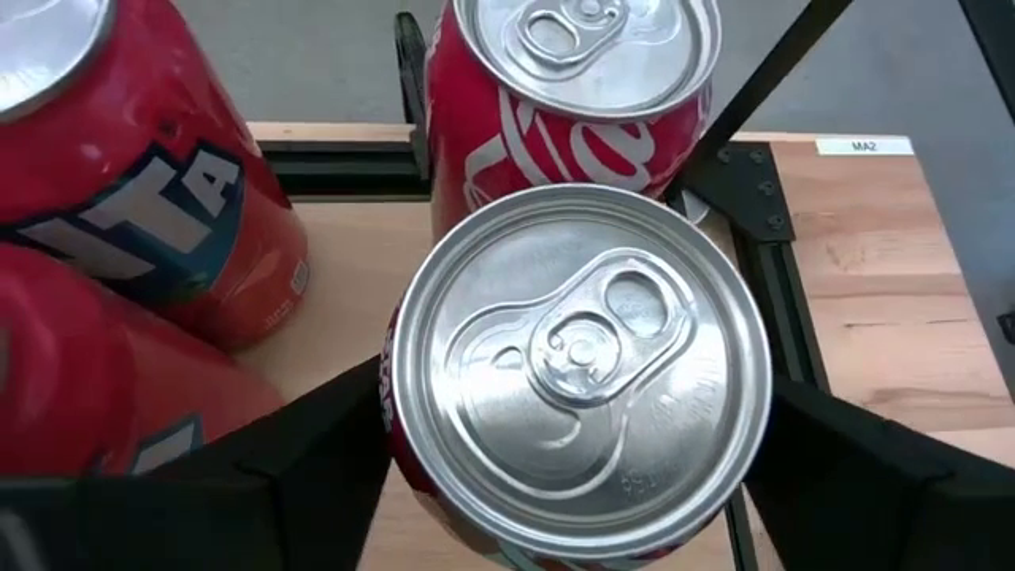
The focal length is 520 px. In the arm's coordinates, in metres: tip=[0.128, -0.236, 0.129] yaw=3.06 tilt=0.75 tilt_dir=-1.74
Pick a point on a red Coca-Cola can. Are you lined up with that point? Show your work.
Red Coca-Cola can: at (579, 365)
Spot straight below the gripper: (564, 377)
Error right in the picture ≈ -0.004 m
Error up in the picture ≈ -0.007 m, ignoring height (the point only appears above the landing spot because of the viewpoint)
Picture right, in the arm's axes = (cos(yaw), sin(yaw)) = (cos(3.06), sin(3.06)) = (-0.997, 0.082)
Picture up, in the arm's axes = (-sin(yaw), cos(yaw)) = (-0.082, -0.997)
Move = error right × picture right + error up × picture up = -0.004 × (-0.997, 0.082) + (-0.007) × (-0.082, -0.997) = (0.005, 0.007) m
Target = tip + move = (0.128, -0.236) + (0.005, 0.007) = (0.133, -0.229) m
Length of the move = √(0.005² + 0.007²) = 0.009 m
Lined up (within 0.02 m)? 0.009 < 0.02, so yes
